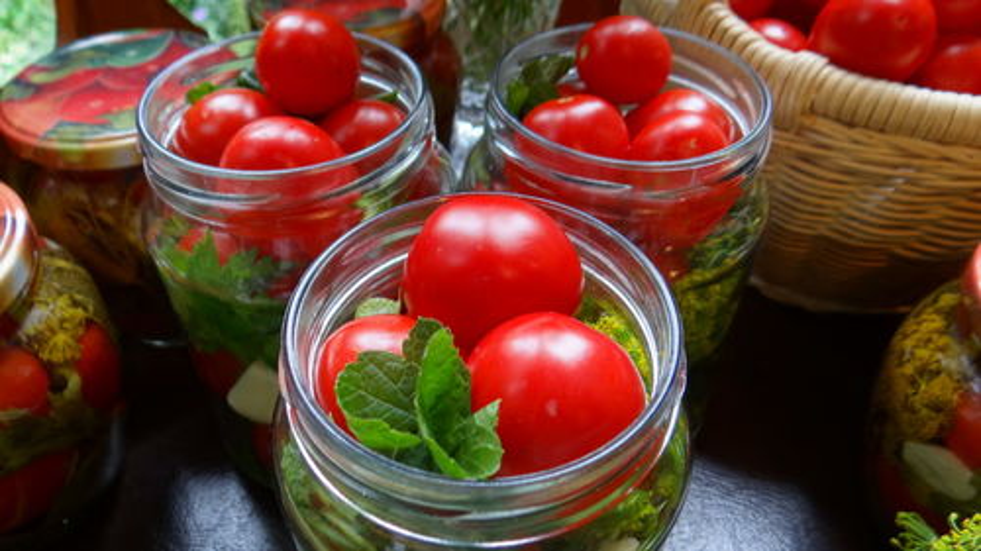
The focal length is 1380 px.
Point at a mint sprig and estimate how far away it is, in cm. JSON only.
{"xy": [420, 406], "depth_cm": 30.5}
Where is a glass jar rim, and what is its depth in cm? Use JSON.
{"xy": [505, 483], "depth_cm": 28.9}
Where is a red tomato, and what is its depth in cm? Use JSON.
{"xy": [489, 265], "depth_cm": 32.8}
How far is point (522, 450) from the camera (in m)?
0.304
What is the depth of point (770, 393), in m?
0.488
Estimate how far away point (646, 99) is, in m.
0.435
